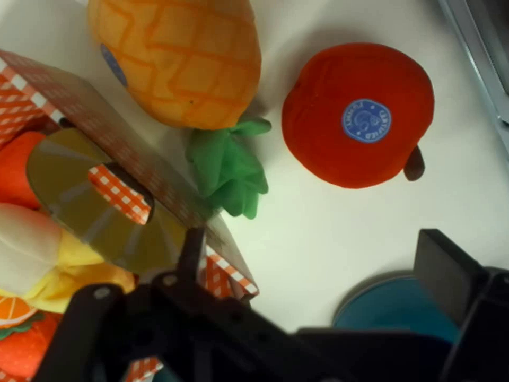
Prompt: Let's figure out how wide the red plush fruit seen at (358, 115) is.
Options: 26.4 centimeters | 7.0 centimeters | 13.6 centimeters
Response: 7.0 centimeters

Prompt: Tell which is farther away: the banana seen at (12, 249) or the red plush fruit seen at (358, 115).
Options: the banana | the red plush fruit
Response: the banana

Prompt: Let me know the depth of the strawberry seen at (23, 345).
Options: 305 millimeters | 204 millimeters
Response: 305 millimeters

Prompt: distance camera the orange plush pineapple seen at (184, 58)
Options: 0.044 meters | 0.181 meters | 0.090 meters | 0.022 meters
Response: 0.181 meters

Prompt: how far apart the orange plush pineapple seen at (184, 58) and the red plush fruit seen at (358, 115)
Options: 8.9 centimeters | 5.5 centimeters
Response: 8.9 centimeters

